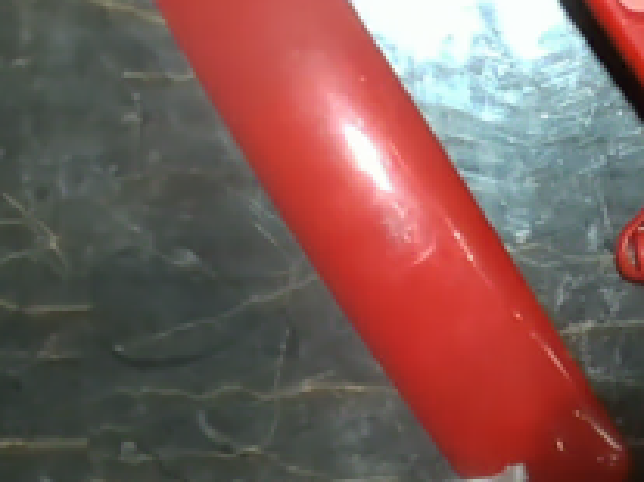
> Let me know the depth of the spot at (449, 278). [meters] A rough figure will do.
0.39 m
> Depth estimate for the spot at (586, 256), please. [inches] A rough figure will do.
17 in
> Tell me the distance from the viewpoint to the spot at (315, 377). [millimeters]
436 mm
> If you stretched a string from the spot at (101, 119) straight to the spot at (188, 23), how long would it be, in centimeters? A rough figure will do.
5 cm
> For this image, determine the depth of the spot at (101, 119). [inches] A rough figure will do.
17 in
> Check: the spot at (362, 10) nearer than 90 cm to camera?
yes
